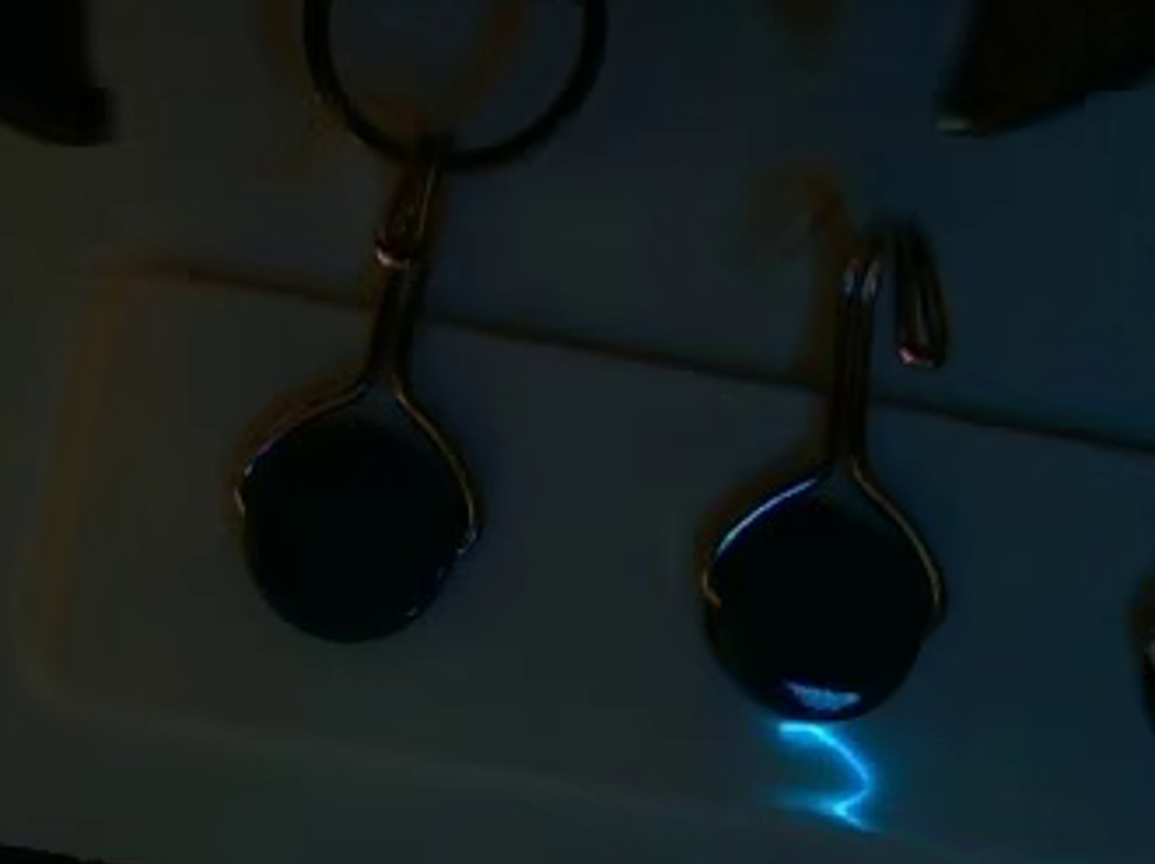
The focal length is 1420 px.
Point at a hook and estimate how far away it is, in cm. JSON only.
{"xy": [922, 320], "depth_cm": 12.6}
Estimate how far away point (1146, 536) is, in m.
0.13
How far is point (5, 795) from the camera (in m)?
0.13
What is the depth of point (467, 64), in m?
0.12
